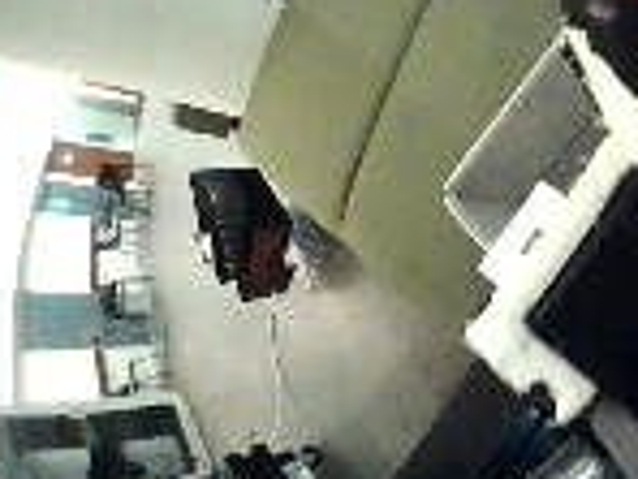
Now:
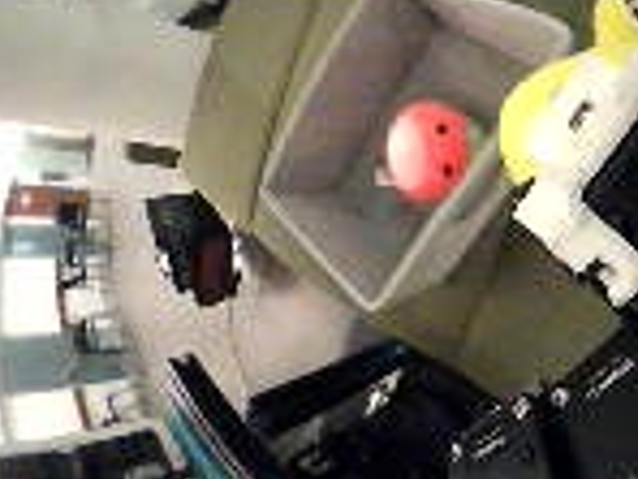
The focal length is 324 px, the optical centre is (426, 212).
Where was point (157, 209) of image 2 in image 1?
[203, 183]
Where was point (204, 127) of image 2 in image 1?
[271, 94]
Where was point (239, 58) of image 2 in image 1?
[332, 6]
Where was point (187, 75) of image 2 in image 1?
[255, 35]
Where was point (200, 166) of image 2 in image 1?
[262, 140]
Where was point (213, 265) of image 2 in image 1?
[263, 255]
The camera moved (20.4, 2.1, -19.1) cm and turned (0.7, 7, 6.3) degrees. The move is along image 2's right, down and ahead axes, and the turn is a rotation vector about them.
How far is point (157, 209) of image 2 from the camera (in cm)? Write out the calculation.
In image 1: (203, 183)
Lens distortion: too large to triangulate
Depth: about 106.1 cm
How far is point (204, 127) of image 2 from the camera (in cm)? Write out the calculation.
In image 1: (271, 94)
Lens distortion: too large to triangulate
Depth: about 87.6 cm
